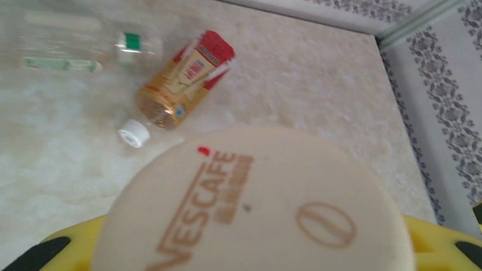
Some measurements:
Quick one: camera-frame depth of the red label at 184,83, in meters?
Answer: 0.399
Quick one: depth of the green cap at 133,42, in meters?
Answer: 0.401
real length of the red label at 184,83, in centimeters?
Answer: 14.6
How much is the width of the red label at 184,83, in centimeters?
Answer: 5.9
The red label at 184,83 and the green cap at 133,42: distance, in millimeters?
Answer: 81
